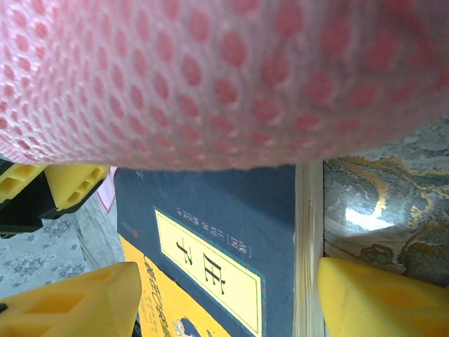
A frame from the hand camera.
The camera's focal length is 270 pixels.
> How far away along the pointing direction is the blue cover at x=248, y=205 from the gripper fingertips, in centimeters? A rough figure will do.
2 centimeters
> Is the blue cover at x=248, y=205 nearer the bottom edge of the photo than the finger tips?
no
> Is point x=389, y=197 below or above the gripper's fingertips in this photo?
above
